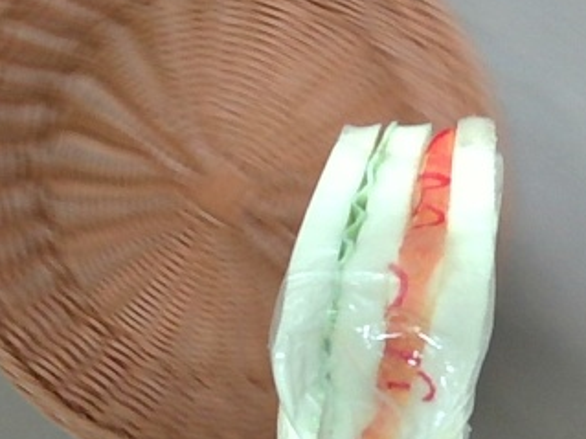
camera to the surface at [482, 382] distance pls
Its depth is about 38.1cm.
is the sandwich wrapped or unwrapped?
wrapped in clear plastic
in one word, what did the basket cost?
unknown
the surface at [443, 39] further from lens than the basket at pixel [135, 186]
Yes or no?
no
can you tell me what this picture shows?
a sandwich in clear plastic wrap is in front of a round brown wicker basket on a grey surface.
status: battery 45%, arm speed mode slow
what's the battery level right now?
45%
